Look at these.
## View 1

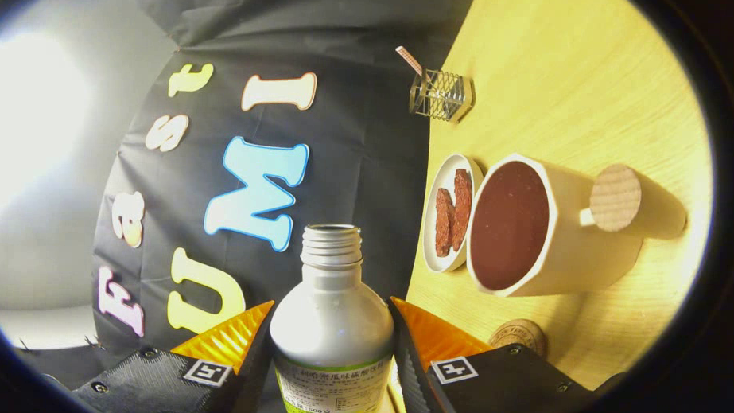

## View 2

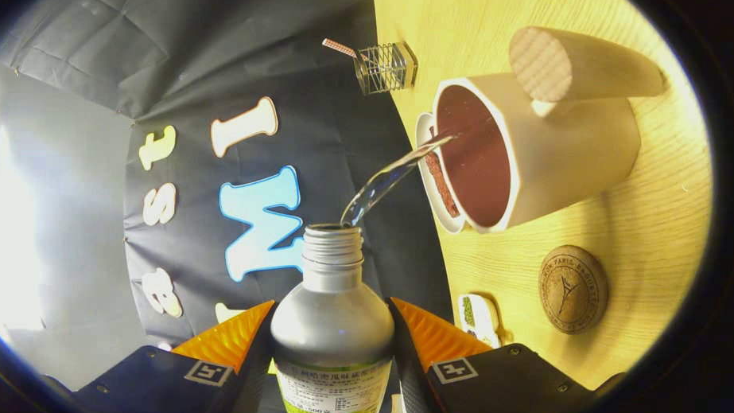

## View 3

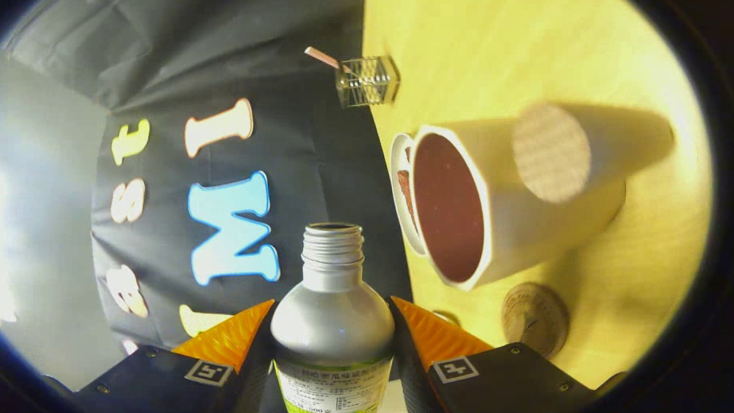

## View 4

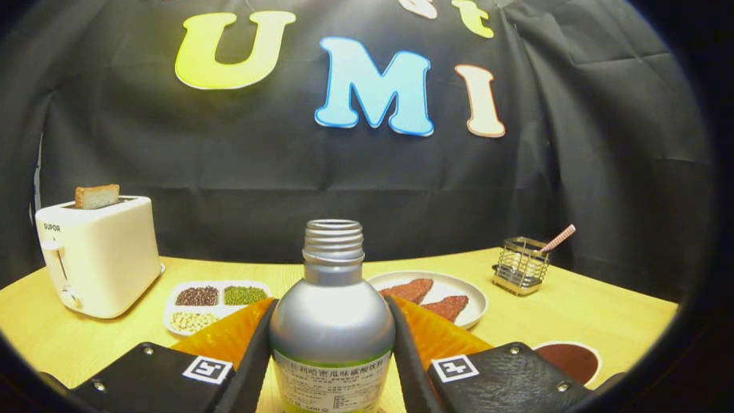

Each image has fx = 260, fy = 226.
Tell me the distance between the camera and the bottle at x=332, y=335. 9.4 centimetres
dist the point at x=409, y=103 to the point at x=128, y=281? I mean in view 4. 72.2 centimetres
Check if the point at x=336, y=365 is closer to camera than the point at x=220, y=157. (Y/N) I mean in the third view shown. Y
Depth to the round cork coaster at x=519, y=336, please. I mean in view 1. 15.3 centimetres
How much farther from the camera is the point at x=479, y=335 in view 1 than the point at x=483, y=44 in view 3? 5.9 centimetres
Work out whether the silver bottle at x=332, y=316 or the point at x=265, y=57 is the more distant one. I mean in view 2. The point at x=265, y=57
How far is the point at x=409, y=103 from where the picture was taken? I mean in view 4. 62.5 centimetres
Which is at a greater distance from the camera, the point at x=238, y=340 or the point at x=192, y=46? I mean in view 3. The point at x=192, y=46
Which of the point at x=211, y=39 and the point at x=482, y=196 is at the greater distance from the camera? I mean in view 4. The point at x=482, y=196
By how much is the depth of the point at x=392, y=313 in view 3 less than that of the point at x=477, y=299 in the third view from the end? 19.1 centimetres
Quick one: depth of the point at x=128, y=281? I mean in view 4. 21.5 centimetres
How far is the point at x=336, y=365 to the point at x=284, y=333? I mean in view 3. 2.9 centimetres
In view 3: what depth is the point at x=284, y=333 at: 9.9 centimetres
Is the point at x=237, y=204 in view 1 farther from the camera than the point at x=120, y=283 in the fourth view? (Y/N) Y
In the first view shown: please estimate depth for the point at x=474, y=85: 34.4 centimetres
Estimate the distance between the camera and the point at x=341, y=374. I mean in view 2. 9.1 centimetres
